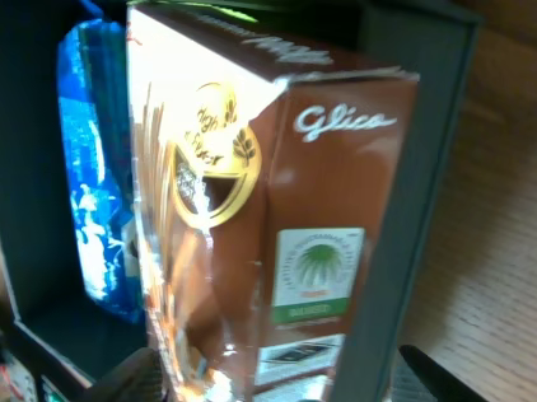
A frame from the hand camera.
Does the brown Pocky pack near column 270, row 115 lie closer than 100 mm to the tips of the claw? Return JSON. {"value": true}
